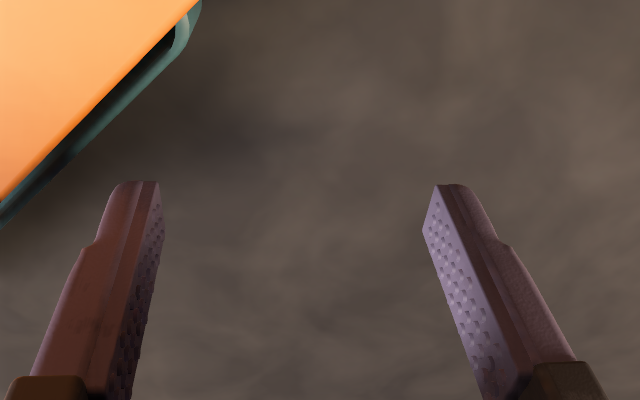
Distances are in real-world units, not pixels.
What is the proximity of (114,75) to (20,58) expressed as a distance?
0.018 metres

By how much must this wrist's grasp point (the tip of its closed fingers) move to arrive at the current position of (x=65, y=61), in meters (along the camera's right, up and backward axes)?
(-0.045, 0.029, 0.031)

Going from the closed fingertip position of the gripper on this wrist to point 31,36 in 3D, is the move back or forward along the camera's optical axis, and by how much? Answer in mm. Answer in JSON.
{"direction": "back", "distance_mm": 34}

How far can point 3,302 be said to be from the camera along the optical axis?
8.21 inches

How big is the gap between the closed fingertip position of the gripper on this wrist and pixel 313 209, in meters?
0.054

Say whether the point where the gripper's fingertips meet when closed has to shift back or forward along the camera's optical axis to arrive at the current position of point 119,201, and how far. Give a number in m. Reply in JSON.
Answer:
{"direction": "back", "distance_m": 0.018}

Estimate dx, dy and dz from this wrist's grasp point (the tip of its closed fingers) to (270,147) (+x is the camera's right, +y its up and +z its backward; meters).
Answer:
(-0.011, 0.019, -0.036)

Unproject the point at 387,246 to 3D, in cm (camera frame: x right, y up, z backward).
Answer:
(2.7, -1.8, -19.7)

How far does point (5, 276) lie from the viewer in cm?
19.9

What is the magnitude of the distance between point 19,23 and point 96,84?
1.7 cm

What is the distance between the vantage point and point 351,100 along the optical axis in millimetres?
157

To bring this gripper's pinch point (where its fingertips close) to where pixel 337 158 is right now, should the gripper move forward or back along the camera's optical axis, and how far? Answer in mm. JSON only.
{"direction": "forward", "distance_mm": 40}

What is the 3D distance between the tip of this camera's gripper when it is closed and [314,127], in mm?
41

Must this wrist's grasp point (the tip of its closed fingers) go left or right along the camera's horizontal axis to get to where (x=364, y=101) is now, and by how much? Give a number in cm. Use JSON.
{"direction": "right", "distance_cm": 1.9}

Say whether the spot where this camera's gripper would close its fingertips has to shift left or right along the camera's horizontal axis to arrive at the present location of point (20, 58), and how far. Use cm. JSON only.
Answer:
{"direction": "left", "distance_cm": 5.4}

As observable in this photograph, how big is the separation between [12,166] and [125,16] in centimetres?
4.7

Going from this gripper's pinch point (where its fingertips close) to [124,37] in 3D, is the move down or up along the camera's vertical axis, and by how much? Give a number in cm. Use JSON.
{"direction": "up", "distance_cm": 3.3}

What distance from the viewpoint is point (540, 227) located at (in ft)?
0.638

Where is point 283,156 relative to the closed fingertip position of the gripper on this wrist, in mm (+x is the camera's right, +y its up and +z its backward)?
(-7, 17, -39)

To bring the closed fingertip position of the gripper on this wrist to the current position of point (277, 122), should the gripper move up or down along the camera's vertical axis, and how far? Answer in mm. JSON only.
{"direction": "up", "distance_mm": 27}
